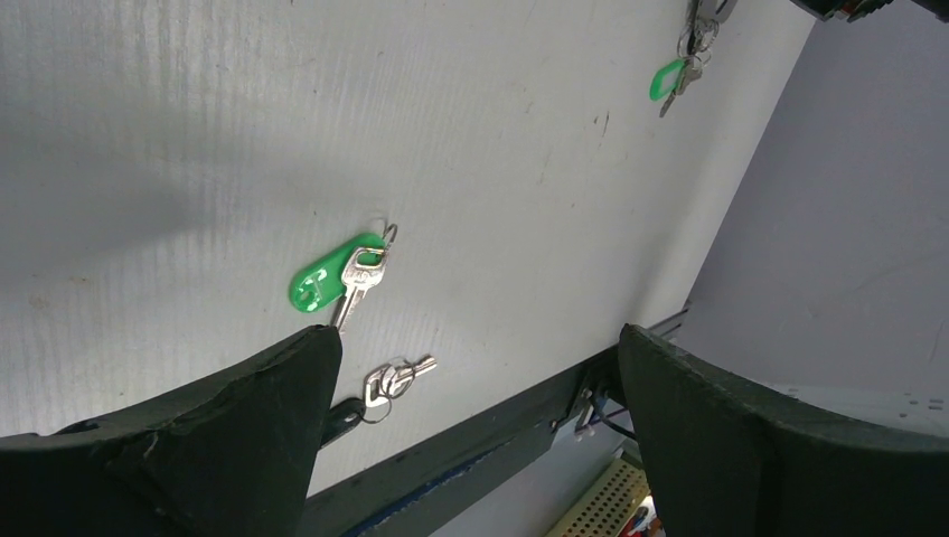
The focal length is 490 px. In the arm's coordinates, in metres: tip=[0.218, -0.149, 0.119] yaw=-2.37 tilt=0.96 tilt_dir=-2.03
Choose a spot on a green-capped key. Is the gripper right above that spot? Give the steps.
Green-capped key: at (336, 276)
Where the gripper would land: (292, 240)
Error right in the picture ≈ 0.014 m
Error up in the picture ≈ -0.025 m
Picture right, in the arm's axes = (cos(yaw), sin(yaw)) = (cos(-2.37), sin(-2.37)) = (-0.717, -0.697)
Picture up, in the arm's axes = (-sin(yaw), cos(yaw)) = (0.697, -0.717)
Move = error right × picture right + error up × picture up = 0.014 × (-0.717, -0.697) + (-0.025) × (0.697, -0.717) = (-0.027, 0.008) m
New position = tip + move = (0.218, -0.149) + (-0.027, 0.008) = (0.191, -0.141) m
Length of the move = √((-0.027)² + 0.008²) = 0.028 m
Lined up (within 0.02 m)? 0.028 ≥ 0.02, so no
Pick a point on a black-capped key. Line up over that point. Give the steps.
Black-capped key: at (386, 383)
Where the gripper would land: (292, 240)
Error right in the picture ≈ 0.034 m
Error up in the picture ≈ -0.111 m
Picture right, in the arm's axes = (cos(yaw), sin(yaw)) = (cos(-2.37), sin(-2.37)) = (-0.717, -0.697)
Picture up, in the arm's axes = (-sin(yaw), cos(yaw)) = (0.697, -0.717)
Move = error right × picture right + error up × picture up = 0.034 × (-0.717, -0.697) + (-0.111) × (0.697, -0.717) = (-0.102, 0.056) m
New position = tip + move = (0.218, -0.149) + (-0.102, 0.056) = (0.116, -0.093) m
Length of the move = √((-0.102)² + 0.056²) = 0.116 m
Lined up already (within 0.02 m)? 0.116 ≥ 0.02, so no
